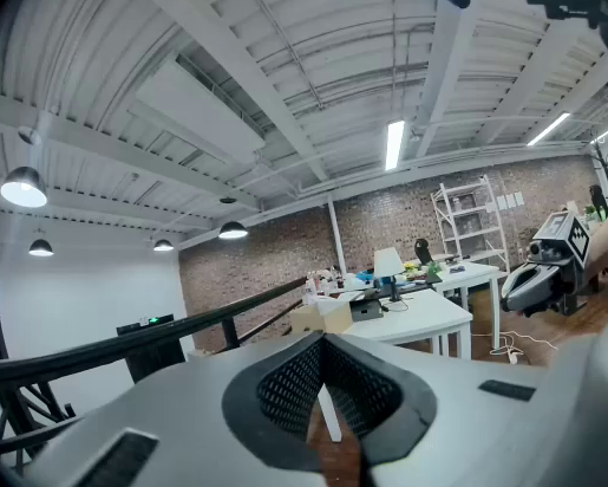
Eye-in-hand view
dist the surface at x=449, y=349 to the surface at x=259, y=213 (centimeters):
429.0
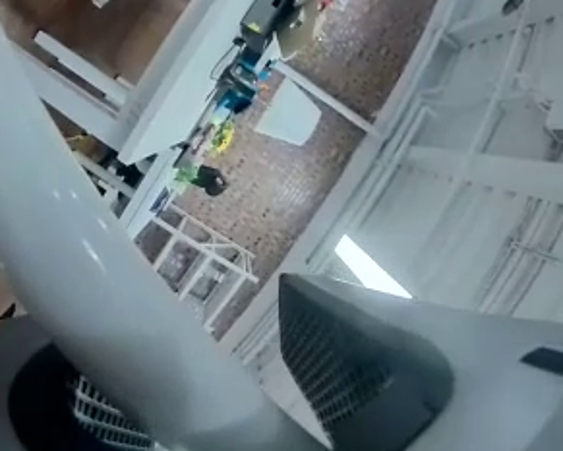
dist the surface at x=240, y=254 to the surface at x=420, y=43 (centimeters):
361.3
